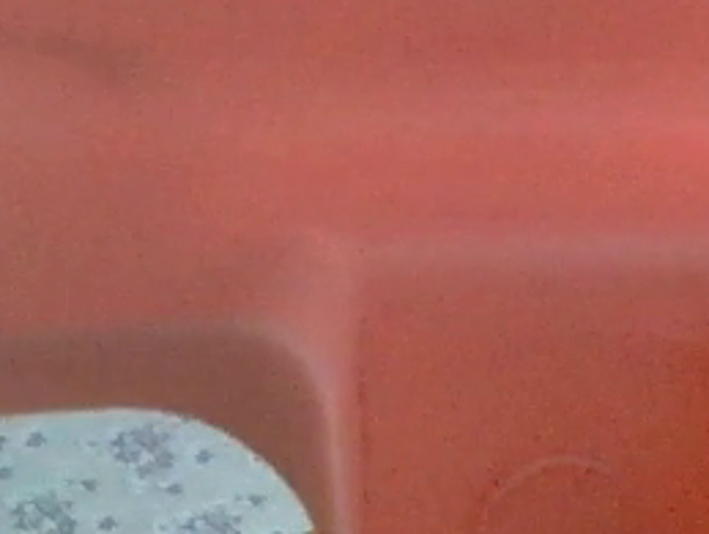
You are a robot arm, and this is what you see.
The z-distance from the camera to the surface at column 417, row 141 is 2.9 inches.
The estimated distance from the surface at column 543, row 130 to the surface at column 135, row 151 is 1.1 inches.
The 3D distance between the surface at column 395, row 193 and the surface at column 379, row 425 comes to 0.6 inches.
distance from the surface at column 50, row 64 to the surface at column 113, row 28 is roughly 0.2 inches
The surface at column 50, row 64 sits 3.3 inches from the camera.
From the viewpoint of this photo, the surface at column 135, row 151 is 2.9 inches away.
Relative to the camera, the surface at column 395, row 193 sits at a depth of 2.6 inches.
